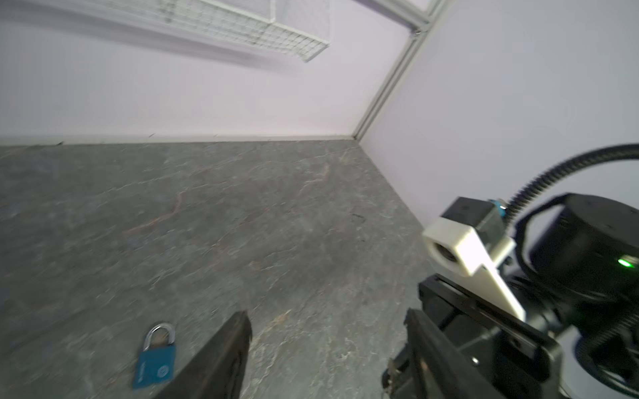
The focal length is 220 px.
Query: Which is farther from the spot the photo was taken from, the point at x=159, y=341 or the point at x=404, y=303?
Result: point at x=404, y=303
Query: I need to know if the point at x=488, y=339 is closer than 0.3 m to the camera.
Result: Yes.
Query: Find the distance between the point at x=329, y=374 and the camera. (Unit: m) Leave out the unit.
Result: 0.359
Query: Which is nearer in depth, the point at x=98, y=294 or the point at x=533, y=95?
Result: point at x=98, y=294
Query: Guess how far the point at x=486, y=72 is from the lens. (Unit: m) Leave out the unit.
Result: 0.577
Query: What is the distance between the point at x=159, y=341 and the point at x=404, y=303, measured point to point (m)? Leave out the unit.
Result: 0.448
